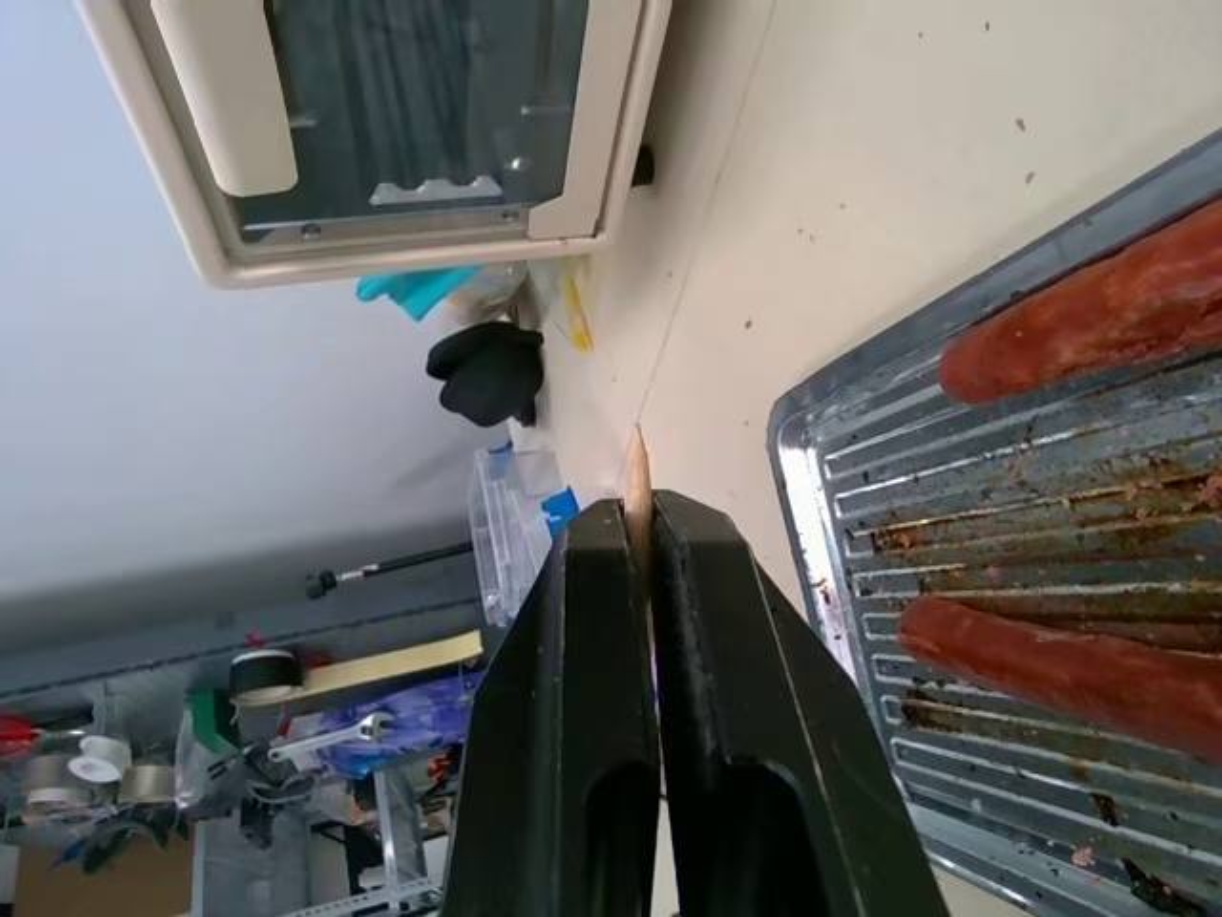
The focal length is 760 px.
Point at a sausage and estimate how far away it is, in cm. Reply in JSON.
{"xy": [1148, 304], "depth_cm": 12.4}
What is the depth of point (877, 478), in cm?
23.5
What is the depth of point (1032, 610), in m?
0.181
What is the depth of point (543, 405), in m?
0.771
